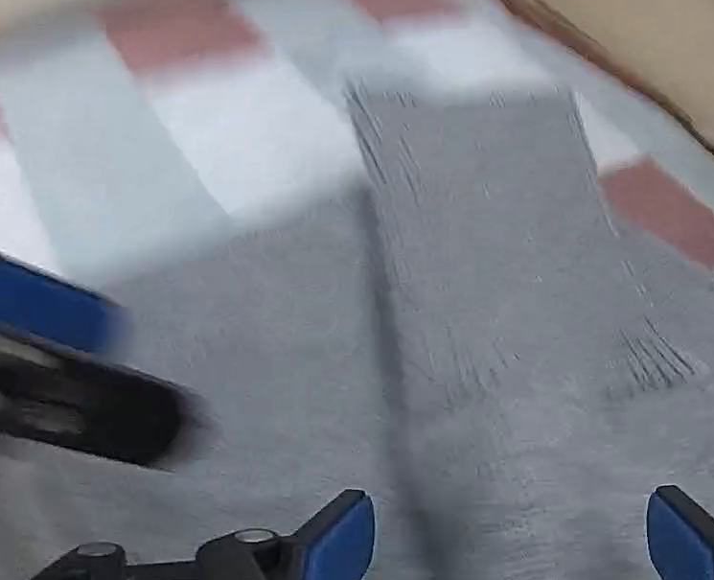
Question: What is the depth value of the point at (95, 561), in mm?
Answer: 87 mm.

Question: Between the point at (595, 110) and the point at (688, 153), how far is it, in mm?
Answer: Straight line: 52 mm.

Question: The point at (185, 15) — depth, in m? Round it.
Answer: Looks like 0.35 m.

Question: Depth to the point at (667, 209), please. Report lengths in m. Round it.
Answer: Approximately 0.29 m.

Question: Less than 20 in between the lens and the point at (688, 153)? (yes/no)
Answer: Yes.

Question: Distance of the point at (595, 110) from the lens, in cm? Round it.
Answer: About 34 cm.

